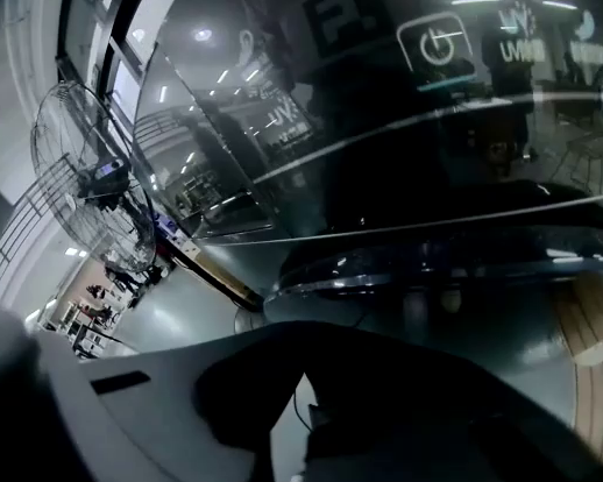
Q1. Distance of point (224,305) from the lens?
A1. about 1.30 meters

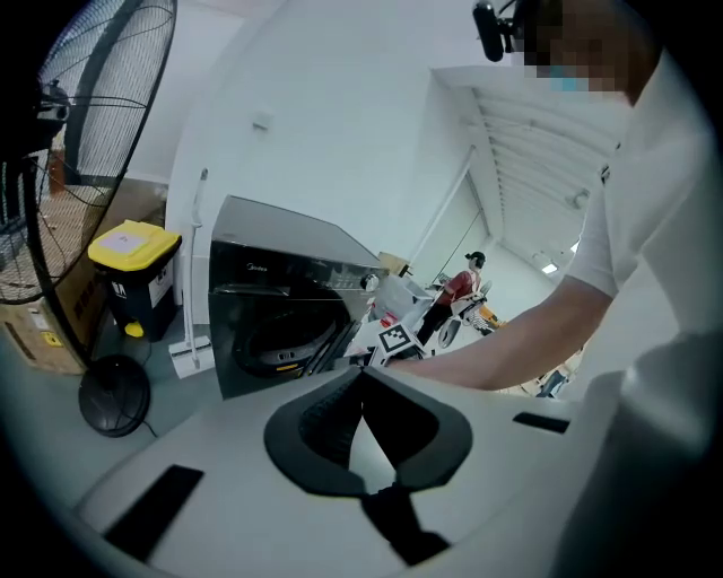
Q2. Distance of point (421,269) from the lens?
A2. about 2.78 meters

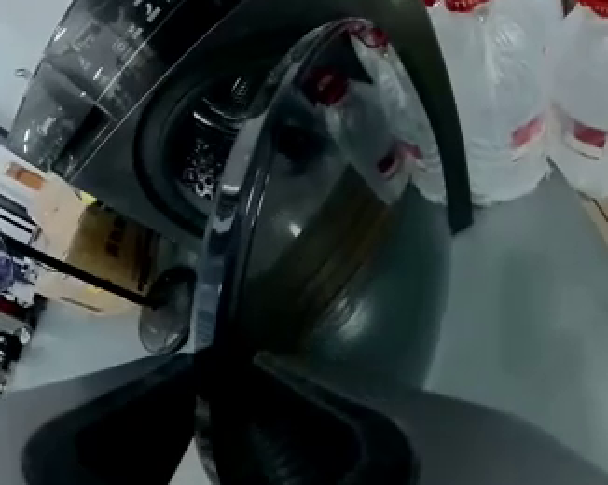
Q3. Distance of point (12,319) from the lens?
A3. about 2.00 meters

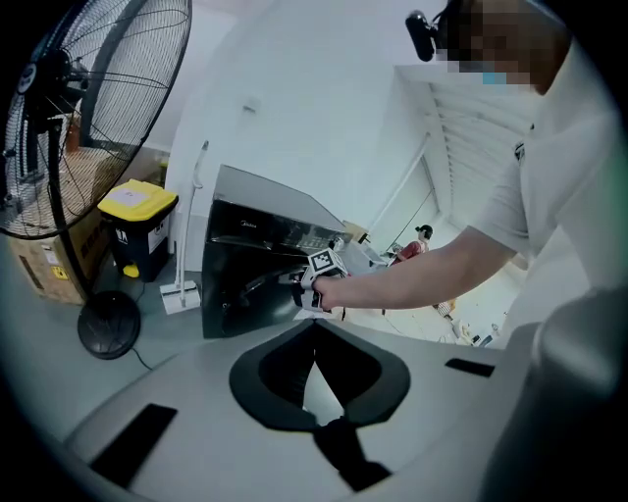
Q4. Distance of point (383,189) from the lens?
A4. about 1.75 meters

